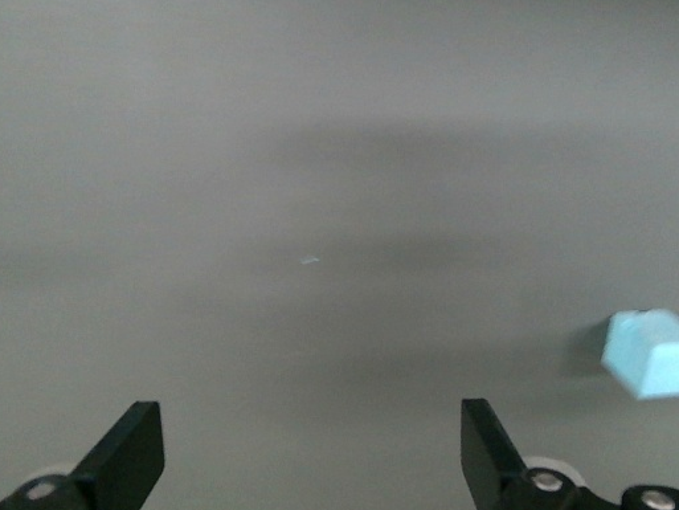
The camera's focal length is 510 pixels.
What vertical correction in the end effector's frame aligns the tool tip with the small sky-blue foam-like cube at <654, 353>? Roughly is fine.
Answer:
7 cm down.
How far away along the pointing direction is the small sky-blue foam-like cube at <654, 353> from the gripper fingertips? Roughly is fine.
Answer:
About 30 cm.
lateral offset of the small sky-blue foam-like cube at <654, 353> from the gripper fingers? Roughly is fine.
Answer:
30 cm to the right.
